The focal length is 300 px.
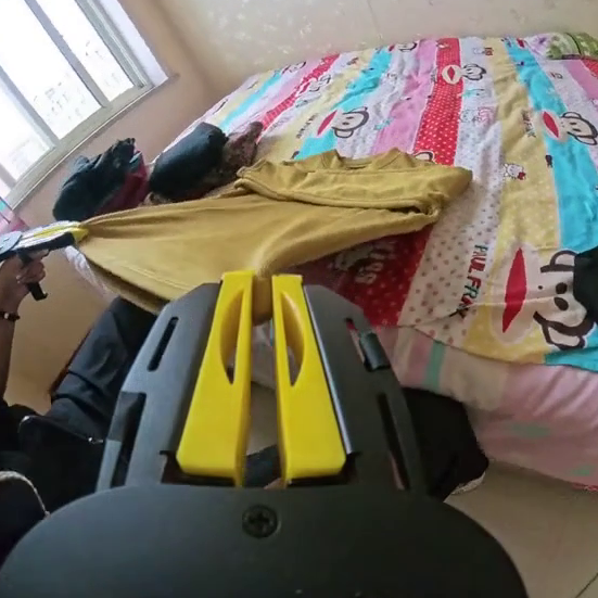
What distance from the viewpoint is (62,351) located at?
1.50 metres

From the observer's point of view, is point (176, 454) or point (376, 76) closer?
point (176, 454)

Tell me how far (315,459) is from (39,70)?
2.32 meters

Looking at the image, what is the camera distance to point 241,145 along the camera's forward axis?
85.7cm

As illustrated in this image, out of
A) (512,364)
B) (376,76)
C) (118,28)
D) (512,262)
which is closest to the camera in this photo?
(512,364)

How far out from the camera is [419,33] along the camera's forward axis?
1172 millimetres

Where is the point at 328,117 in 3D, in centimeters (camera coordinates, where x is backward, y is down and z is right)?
(-91.0, -59.5, 11.2)

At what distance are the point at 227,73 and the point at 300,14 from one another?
0.75m

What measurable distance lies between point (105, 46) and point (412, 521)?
261.0 cm

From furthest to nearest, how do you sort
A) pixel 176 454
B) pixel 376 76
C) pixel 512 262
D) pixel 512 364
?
pixel 376 76 > pixel 512 262 > pixel 512 364 > pixel 176 454

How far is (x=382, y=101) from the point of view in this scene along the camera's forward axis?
90.1 cm

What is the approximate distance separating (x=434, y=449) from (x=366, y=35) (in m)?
1.89

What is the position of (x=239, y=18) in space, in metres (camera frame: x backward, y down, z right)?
(-1.410, -1.765, -0.310)

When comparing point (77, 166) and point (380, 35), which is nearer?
point (77, 166)

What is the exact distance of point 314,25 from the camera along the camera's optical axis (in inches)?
52.66

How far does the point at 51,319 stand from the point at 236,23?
7.198ft

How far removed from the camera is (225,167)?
844mm

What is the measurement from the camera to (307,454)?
6.4 centimetres

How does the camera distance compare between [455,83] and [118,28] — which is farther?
[118,28]

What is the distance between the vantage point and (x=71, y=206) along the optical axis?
680 millimetres

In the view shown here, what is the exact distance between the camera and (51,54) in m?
1.09

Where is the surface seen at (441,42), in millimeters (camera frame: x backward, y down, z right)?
(-1109, -1232, 756)

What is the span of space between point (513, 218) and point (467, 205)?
0.298 ft
